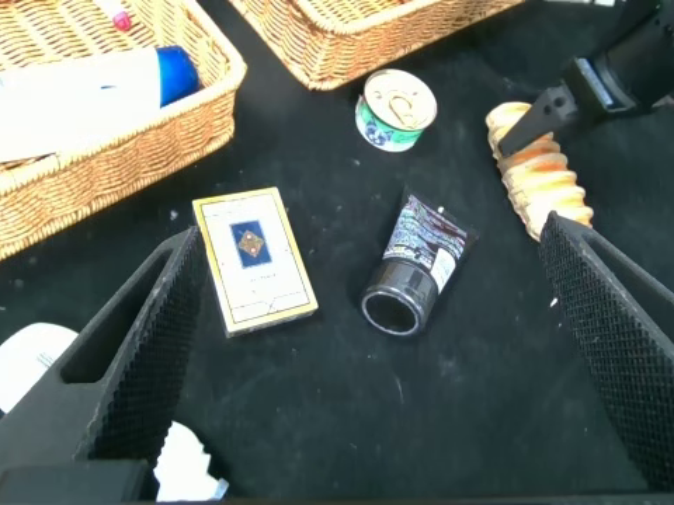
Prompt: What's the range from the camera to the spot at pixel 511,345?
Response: 35.0cm

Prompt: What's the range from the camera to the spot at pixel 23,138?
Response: 28.0cm

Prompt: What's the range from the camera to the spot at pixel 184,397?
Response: 27.5cm

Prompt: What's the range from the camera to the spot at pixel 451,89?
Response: 45.4cm

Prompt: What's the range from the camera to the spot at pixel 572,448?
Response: 32.6cm

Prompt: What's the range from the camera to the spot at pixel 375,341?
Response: 32.2cm

